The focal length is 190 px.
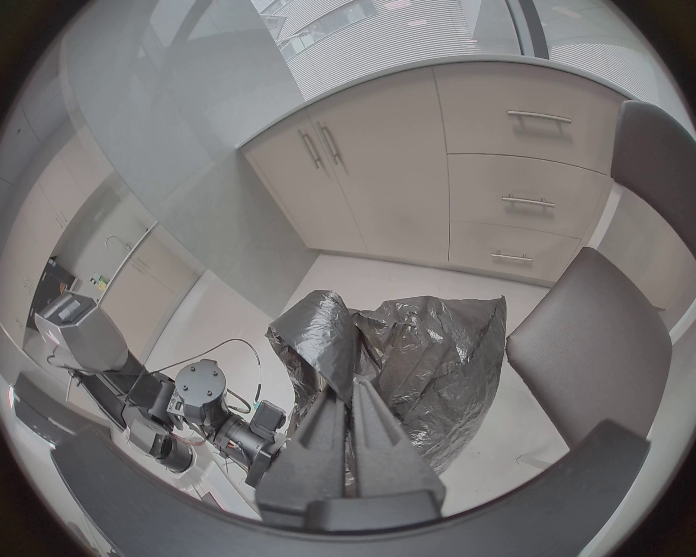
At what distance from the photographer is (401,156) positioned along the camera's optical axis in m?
0.47

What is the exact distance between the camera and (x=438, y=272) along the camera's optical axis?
2.758 ft

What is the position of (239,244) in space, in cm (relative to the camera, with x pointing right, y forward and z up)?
(-49.6, 77.2, 15.6)

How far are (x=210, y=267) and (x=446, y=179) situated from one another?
914 millimetres

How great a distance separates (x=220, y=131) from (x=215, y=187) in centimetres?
25.5

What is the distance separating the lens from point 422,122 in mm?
364

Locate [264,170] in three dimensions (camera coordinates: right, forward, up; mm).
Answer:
(-380, 733, 487)

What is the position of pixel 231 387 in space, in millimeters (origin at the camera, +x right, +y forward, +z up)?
(-649, 846, -602)

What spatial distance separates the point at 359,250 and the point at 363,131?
561 millimetres

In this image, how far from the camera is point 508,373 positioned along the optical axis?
48.7cm

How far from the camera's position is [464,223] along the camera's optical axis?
0.54 metres

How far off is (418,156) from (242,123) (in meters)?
0.79

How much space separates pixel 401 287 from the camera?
0.87 meters

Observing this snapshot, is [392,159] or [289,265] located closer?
[392,159]

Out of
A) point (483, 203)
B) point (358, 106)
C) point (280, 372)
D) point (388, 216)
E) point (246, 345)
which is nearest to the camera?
point (358, 106)

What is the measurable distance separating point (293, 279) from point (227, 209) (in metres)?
0.53

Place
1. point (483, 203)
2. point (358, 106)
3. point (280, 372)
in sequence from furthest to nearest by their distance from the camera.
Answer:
1. point (280, 372)
2. point (483, 203)
3. point (358, 106)

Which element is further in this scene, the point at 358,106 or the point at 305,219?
the point at 305,219

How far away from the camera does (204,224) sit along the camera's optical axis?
0.62 metres

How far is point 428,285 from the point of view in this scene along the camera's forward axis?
822mm

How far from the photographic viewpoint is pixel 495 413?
432 mm

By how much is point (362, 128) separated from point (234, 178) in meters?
0.59

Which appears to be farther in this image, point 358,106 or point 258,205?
point 258,205
